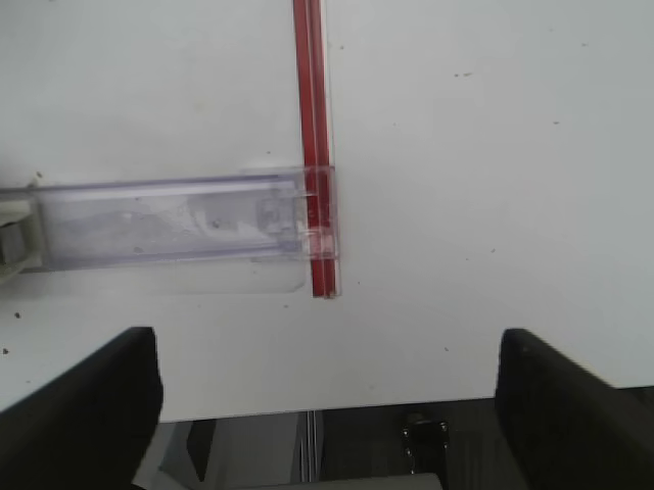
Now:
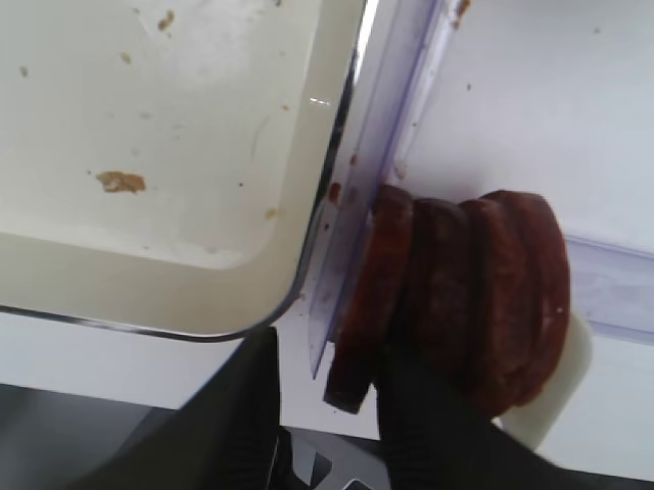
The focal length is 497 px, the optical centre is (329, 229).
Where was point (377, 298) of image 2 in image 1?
out of view
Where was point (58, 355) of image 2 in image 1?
out of view
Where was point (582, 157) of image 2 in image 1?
[34, 119]
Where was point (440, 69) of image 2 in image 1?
out of view
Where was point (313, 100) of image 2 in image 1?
out of view
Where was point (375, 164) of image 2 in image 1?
out of view
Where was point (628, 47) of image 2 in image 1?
[8, 28]
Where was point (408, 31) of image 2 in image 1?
out of view
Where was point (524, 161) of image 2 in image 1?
out of view
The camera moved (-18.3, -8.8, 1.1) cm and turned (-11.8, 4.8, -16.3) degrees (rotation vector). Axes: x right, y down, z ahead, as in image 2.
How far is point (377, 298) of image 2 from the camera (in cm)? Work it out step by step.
In image 1: out of view, so can't triangulate
Depth by eye ≈ 11.2 cm
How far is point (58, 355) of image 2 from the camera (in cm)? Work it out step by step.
In image 1: out of view, so can't triangulate
Depth by eye ≈ 18.6 cm
